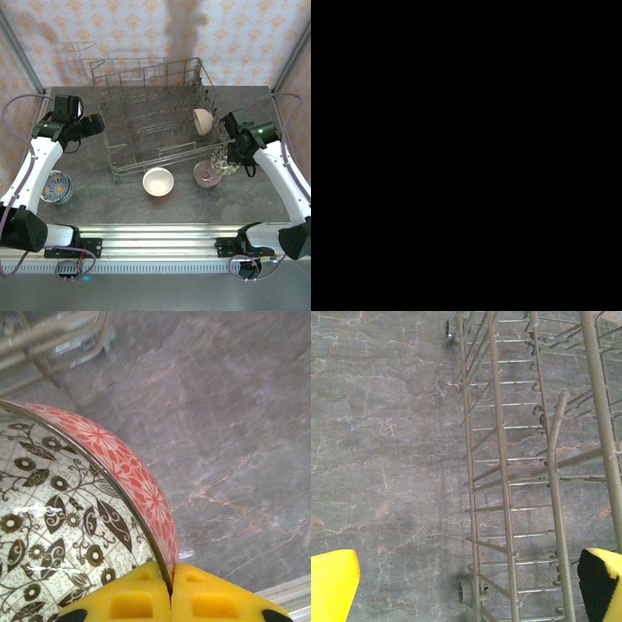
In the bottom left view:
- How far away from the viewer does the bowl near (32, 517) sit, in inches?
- 5.6 in.
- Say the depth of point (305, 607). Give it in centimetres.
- 33.6 cm.
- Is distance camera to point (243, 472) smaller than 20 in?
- Yes.
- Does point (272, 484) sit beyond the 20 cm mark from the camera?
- Yes.
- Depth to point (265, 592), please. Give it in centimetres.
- 32.7 cm.
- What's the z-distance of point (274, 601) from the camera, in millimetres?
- 330 mm.
